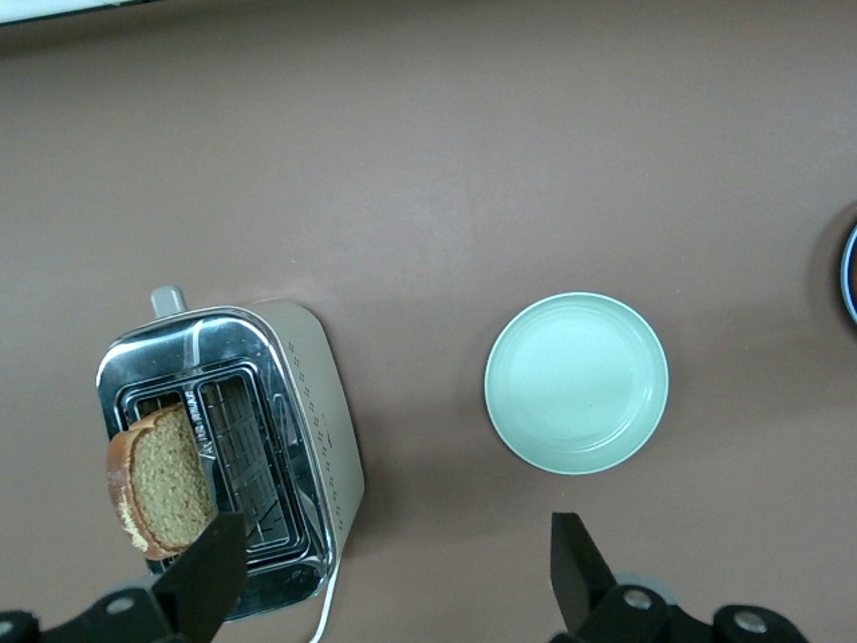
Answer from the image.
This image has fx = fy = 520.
- Say the depth of the toaster at (251, 374). (Unit: cm) Leave out the unit.
= 39.7
- right shift needed to reach the bread slice at (165, 508)?
= no
- Should you shift left or right to be lined up with the toaster at (251, 374)?
= left
- the blue plate at (576, 374) less than 65 cm from the end effector fingertips
= yes
- From the hand camera, give the toaster at (251, 374)'s vertical offset from the gripper centerline. (Unit: cm) Leave out the unit. Use signs: + is down.
= -0.6
- The bread slice at (165, 508) is how far from the camera in cm? Leave out the unit.
= 38.0
